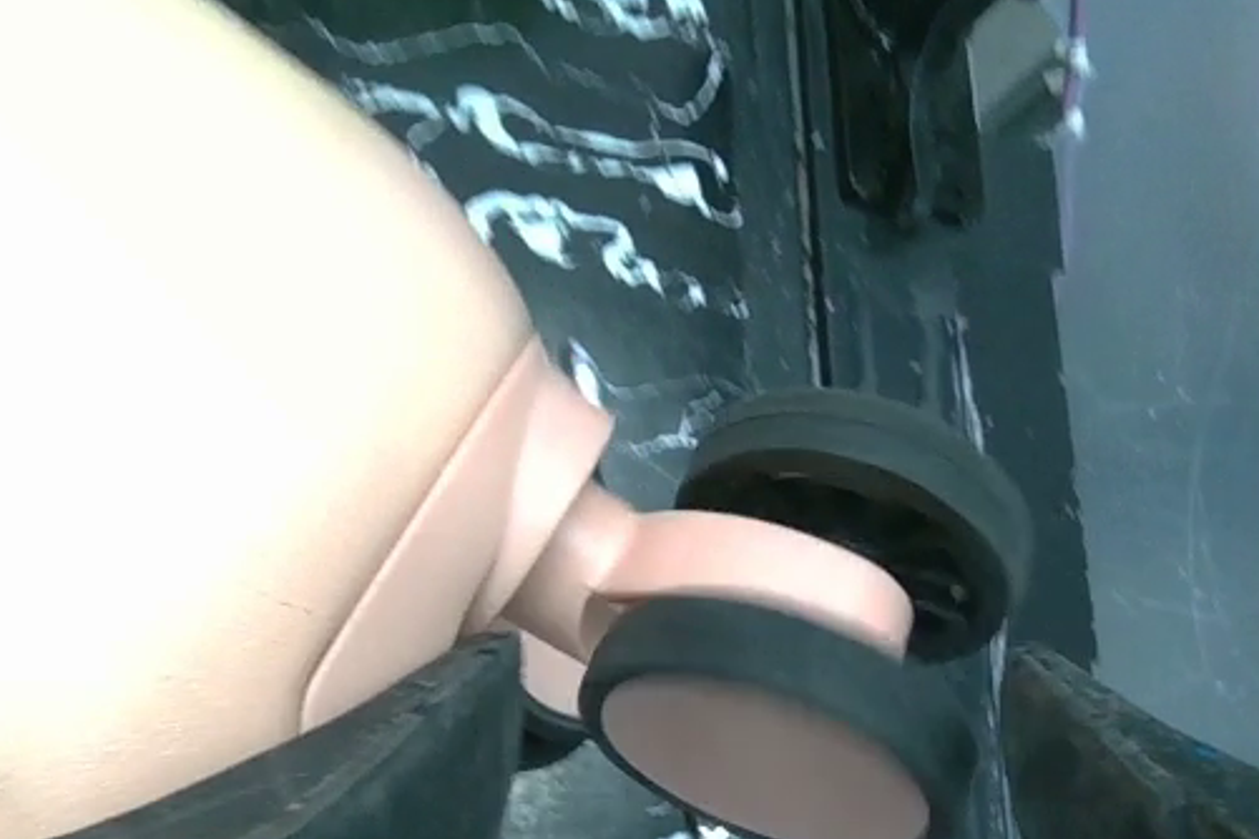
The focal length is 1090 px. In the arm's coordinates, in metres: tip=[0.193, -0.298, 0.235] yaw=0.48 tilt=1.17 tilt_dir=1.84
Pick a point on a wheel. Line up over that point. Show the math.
Wheel: at (800, 739)
Where the gripper would land: (751, 660)
Error right in the picture ~ 0.003 m
Error up in the picture ~ -0.012 m
Picture right, in the arm's axes = (cos(yaw), sin(yaw)) = (cos(0.48), sin(0.48)) = (0.887, 0.462)
Picture up, in the arm's axes = (-sin(yaw), cos(yaw)) = (-0.462, 0.887)
Move = error right * picture right + error up * picture up = 0.003 * (0.887, 0.462) + (-0.012) * (-0.462, 0.887) = (0.008, -0.009) m
Target = tip + move = (0.193, -0.298) + (0.008, -0.009) = (0.201, -0.307) m
Distance to move = sqrt(0.008**2 + (-0.009)**2) = 0.012 m
Lined up already (within 0.02 m)? 0.012 < 0.02, so yes
